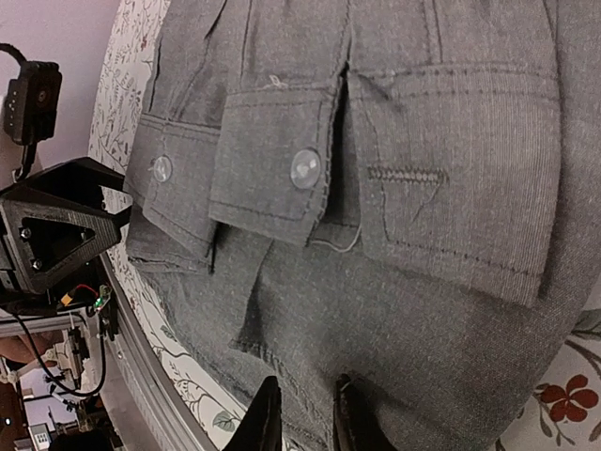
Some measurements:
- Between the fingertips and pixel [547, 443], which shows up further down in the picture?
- Pixel [547, 443].
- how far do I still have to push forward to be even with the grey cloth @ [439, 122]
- About 1.0 centimeters.
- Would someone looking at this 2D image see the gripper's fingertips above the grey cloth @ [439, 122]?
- No.
